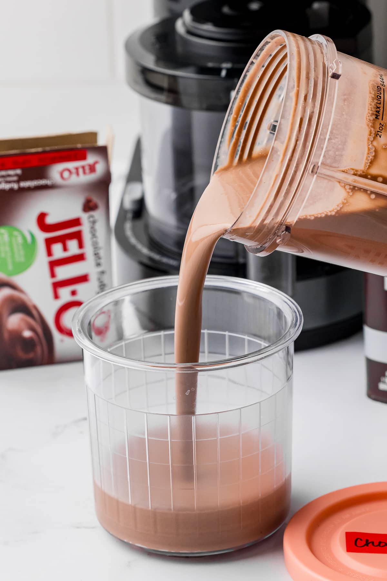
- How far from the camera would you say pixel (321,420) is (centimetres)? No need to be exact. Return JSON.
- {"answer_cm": 66}
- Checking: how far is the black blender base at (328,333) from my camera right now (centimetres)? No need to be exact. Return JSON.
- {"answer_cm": 73}
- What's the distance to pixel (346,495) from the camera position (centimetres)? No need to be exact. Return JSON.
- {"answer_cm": 57}
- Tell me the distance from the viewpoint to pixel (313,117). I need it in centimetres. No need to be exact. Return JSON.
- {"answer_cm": 50}
